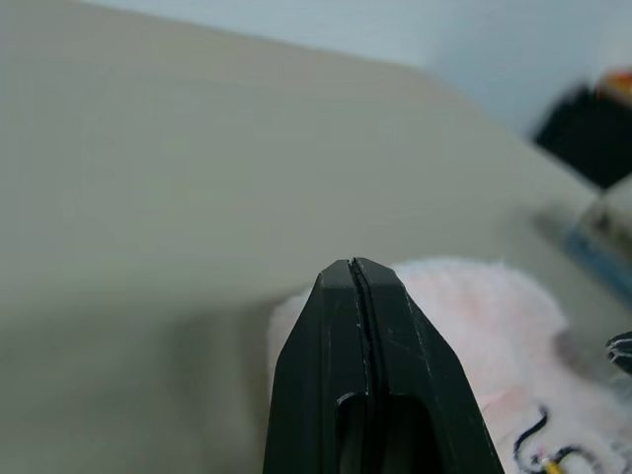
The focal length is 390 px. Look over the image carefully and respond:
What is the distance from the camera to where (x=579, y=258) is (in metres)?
0.382

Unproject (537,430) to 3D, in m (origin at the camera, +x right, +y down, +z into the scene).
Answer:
(0.110, 0.095, 0.192)

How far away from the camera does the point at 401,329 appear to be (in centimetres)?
6.7

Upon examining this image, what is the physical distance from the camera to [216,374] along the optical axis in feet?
0.569

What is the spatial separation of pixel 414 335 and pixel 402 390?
1.2 centimetres

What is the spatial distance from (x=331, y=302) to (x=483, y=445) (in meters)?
0.033

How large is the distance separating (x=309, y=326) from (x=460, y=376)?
0.027m

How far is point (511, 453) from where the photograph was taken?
0.176m

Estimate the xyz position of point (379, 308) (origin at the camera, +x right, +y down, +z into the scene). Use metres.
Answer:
(0.011, 0.013, 0.071)

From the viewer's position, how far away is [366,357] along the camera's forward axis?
6.4 cm

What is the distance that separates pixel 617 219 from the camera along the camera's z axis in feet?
1.120

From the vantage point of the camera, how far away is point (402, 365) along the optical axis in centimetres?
6.1

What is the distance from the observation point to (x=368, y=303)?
0.239 ft

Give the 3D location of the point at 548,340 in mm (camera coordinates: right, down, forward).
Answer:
(139, 61, 232)

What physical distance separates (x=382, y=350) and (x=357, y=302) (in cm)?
1.3

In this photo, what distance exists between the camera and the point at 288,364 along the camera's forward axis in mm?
64
